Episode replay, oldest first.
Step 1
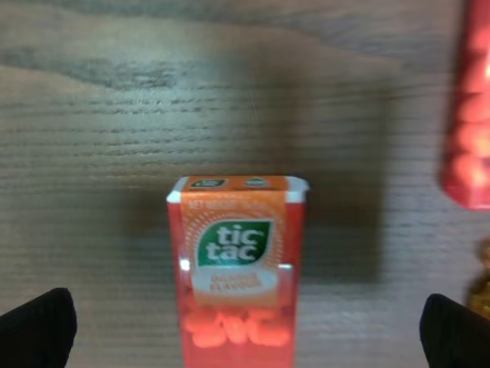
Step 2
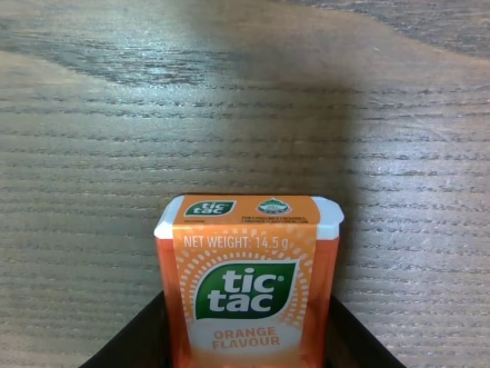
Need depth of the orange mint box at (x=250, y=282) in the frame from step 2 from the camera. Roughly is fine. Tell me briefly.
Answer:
Somewhere near 76 millimetres.
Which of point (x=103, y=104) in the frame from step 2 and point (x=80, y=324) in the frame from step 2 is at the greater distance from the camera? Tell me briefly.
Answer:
That's point (x=80, y=324) in the frame from step 2.
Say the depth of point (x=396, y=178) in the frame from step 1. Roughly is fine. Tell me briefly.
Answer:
113 millimetres.
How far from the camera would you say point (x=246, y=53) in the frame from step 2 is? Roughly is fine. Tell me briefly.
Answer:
77 millimetres from the camera.
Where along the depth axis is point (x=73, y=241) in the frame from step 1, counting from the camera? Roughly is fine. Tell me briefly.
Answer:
Roughly 121 millimetres.
